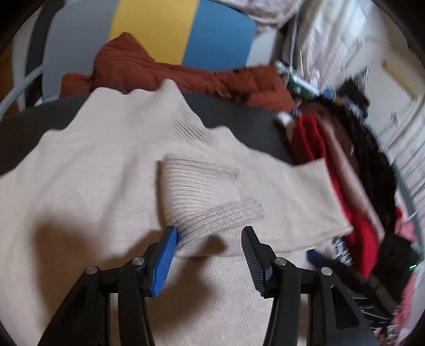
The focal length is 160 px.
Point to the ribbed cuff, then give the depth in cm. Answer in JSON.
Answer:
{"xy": [202, 192], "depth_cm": 14.7}

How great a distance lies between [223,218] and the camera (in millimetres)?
132

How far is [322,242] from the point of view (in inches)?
7.54

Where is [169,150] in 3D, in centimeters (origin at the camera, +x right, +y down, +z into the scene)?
(-4.8, -4.1, 18.8)

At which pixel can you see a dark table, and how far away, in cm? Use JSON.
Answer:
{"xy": [234, 117], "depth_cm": 32.3}

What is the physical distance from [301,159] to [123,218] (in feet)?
1.116

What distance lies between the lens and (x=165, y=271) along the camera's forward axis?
0.272 feet

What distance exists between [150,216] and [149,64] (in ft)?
1.846

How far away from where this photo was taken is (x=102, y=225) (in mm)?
118

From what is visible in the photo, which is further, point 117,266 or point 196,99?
point 196,99

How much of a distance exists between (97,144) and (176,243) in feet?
0.498

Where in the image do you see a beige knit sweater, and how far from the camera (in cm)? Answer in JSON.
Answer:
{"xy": [101, 165], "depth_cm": 14.9}

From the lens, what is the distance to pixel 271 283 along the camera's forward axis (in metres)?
0.066

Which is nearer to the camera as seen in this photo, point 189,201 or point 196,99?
point 189,201

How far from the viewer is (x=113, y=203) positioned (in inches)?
5.25

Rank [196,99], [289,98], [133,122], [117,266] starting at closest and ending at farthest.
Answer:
[117,266], [133,122], [196,99], [289,98]

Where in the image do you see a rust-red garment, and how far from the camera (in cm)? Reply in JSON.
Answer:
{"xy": [165, 72], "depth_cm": 42.3}

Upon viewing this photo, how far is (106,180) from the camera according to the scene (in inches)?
5.65

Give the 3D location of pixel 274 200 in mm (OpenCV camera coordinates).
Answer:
(87, 22, 205)

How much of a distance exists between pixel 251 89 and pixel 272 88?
0.078 m

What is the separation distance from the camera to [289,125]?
35.9cm
